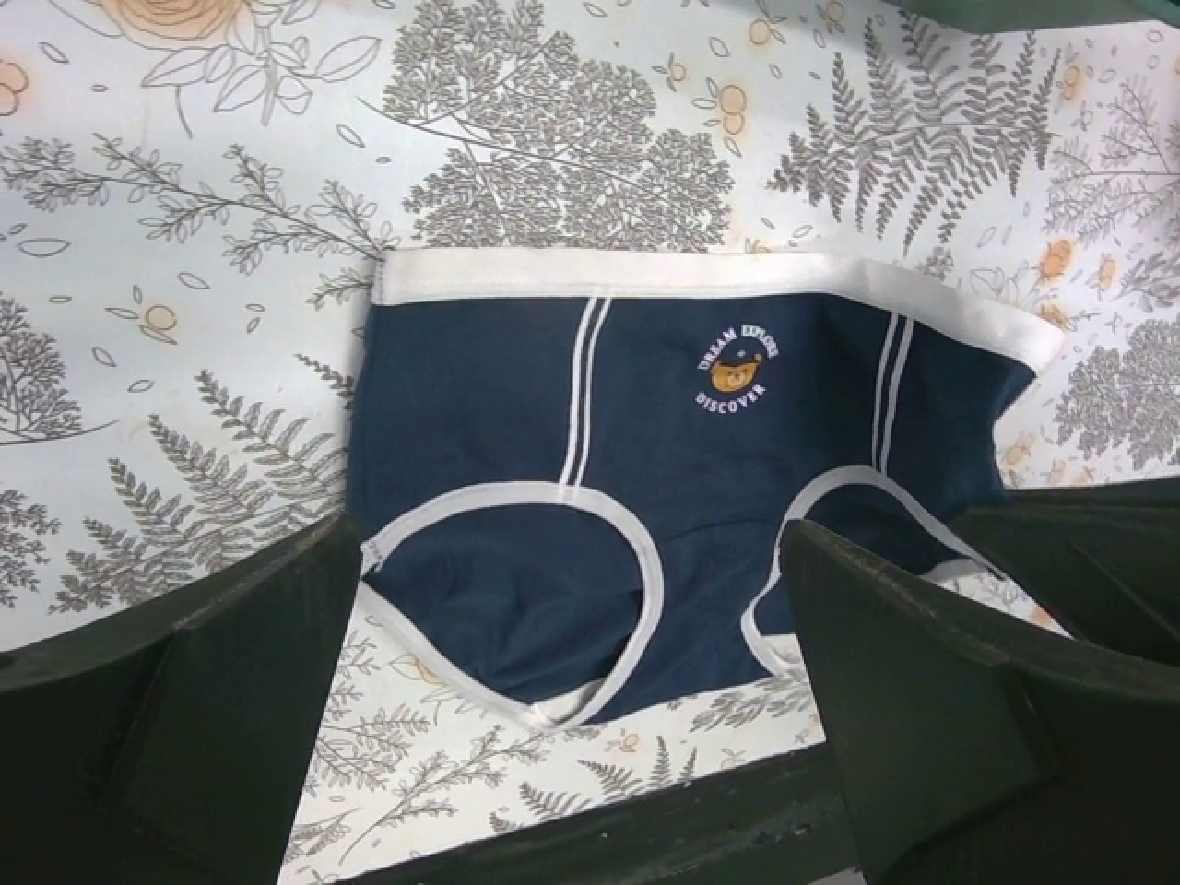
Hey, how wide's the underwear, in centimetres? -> 22.8
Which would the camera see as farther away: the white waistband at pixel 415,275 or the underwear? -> underwear
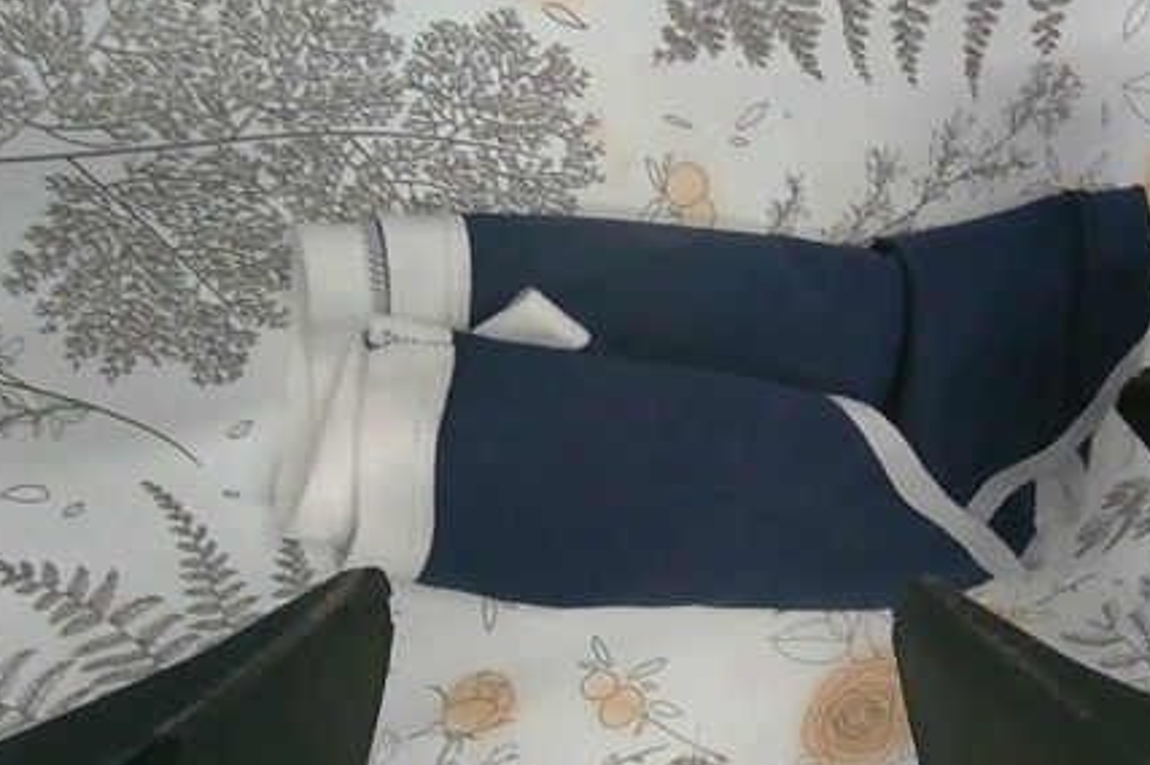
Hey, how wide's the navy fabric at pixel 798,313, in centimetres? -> 3.0
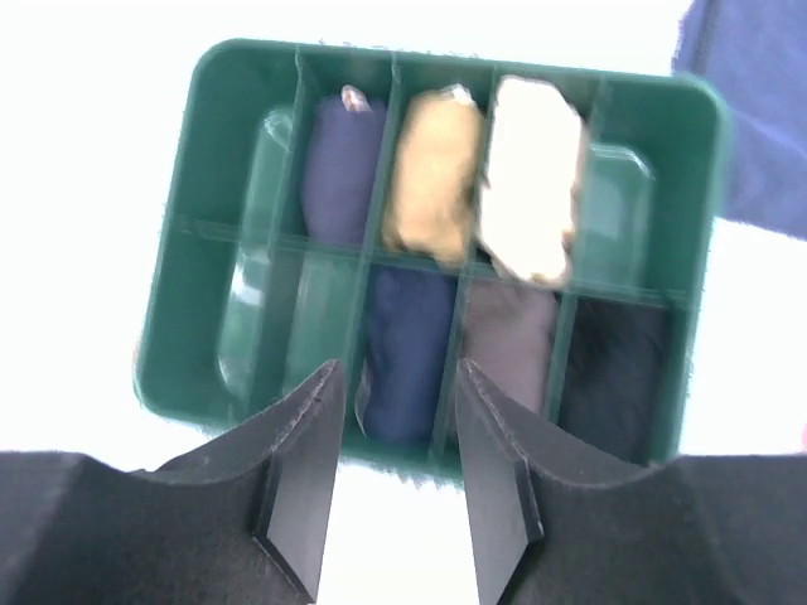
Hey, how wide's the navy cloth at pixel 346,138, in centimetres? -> 4.4
